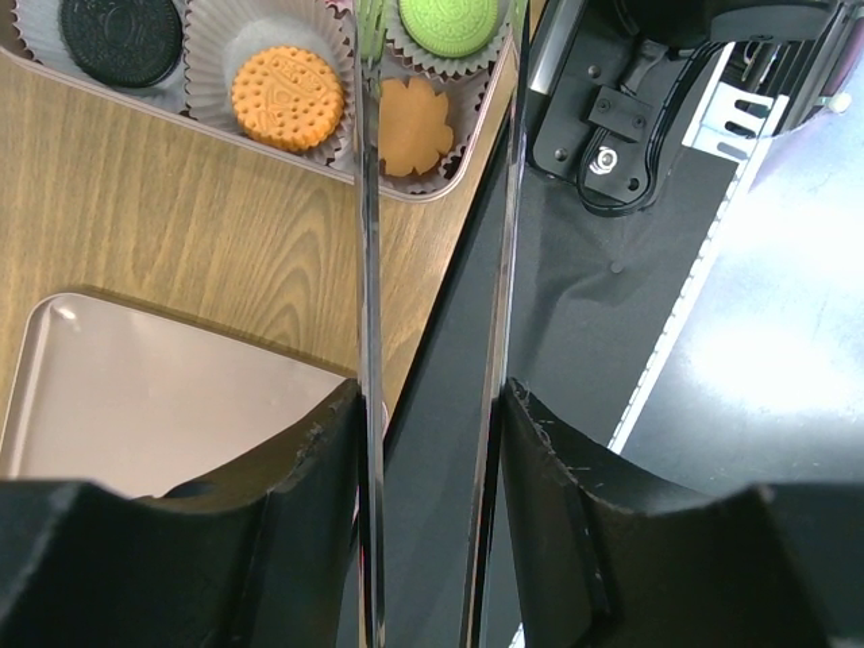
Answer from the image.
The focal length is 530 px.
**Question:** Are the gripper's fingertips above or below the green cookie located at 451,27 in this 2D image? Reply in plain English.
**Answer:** In the 2D image, the gripper's fingertips are below the green cookie located at 451,27.

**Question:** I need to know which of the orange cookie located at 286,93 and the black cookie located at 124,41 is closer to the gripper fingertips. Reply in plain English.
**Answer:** Of the orange cookie located at 286,93 and the black cookie located at 124,41, the manipulator's fingertips sit nearer to the orange cookie.

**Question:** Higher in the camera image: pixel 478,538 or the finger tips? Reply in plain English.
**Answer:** The finger tips are higher in the camera image.

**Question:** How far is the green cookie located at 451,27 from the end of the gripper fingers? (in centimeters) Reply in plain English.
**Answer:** The green cookie located at 451,27 is located 17.1 centimetres from the end effector's fingertips.

